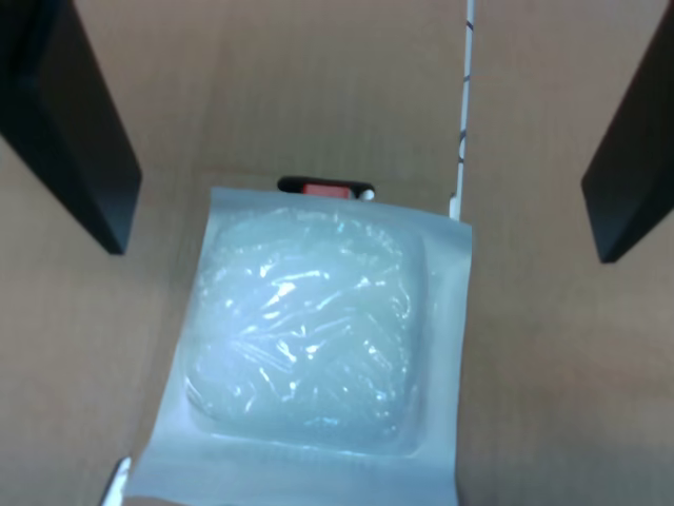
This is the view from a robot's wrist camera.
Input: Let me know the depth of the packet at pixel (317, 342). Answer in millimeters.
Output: approximately 145 mm
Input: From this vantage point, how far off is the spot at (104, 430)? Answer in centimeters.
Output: approximately 16.1 cm
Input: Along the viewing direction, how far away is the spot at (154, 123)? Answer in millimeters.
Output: approximately 193 mm
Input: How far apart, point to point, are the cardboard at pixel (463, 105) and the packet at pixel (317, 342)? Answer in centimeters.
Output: approximately 9.1 cm
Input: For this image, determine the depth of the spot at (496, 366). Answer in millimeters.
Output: approximately 166 mm
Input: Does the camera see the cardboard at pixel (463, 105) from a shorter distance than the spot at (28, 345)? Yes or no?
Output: no
